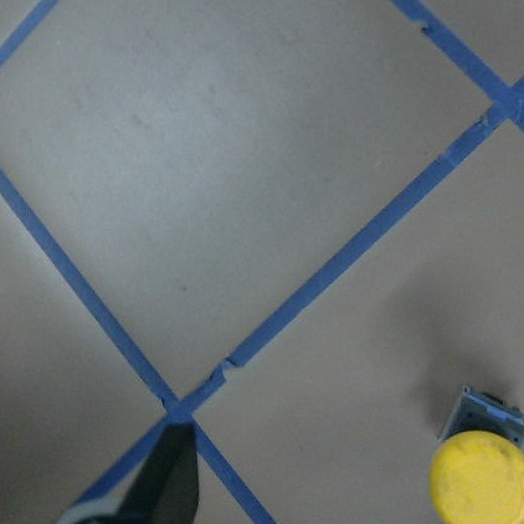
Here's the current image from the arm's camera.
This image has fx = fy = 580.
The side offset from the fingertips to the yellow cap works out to 2 inches to the right.
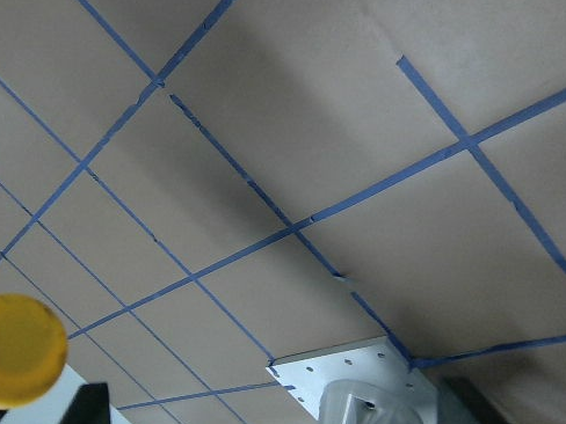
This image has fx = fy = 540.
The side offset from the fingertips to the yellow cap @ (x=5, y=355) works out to 5 inches to the left.
